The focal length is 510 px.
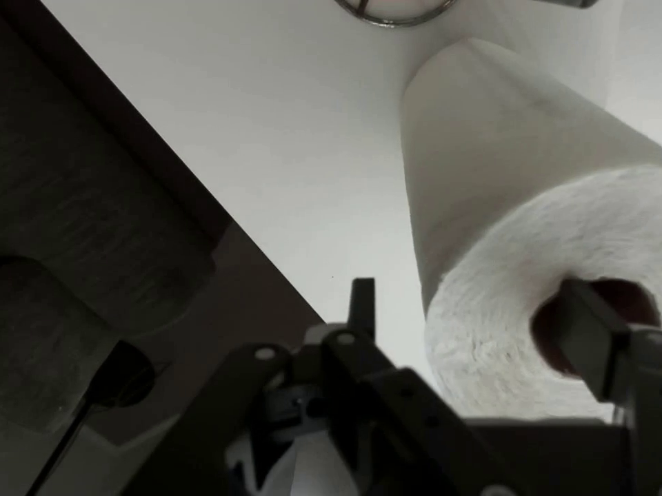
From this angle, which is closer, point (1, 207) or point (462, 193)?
point (462, 193)

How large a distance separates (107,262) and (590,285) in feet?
2.840

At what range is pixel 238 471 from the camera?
8.9 cm

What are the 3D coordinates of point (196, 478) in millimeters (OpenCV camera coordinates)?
(-21, 36, 82)

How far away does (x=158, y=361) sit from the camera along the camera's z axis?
1.651m

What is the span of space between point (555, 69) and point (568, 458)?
0.378m

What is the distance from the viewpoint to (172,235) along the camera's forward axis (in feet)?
3.130

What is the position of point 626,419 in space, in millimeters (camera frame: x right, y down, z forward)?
(58, 34, 95)

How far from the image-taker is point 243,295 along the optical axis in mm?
1491

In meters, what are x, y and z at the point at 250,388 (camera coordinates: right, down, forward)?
(-0.016, 0.028, 0.103)

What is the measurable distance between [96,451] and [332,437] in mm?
1979

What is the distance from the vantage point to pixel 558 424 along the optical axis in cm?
9.2

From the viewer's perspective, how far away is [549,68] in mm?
387

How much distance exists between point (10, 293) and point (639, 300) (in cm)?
94.6

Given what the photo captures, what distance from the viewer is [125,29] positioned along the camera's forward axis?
0.402m

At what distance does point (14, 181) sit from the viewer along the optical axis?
2.740 feet

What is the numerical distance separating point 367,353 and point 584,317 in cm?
6.8

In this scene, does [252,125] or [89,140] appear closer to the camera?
[252,125]

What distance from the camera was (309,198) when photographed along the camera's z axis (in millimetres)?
462

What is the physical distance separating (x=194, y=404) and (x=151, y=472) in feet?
0.057

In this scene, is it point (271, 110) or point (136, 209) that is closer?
point (271, 110)

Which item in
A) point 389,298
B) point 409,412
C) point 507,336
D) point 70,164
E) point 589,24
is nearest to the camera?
point 409,412

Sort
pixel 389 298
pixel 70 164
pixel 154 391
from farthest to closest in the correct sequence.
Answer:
1. pixel 154 391
2. pixel 70 164
3. pixel 389 298
